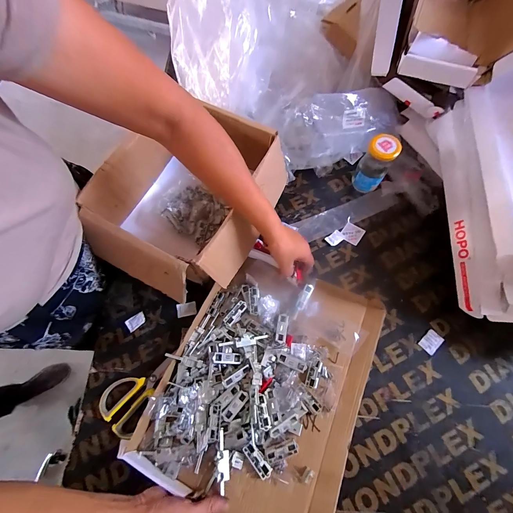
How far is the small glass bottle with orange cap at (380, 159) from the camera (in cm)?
56.4
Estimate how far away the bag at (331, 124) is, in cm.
59.4
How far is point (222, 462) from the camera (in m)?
0.404
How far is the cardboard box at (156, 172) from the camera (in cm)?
50.9
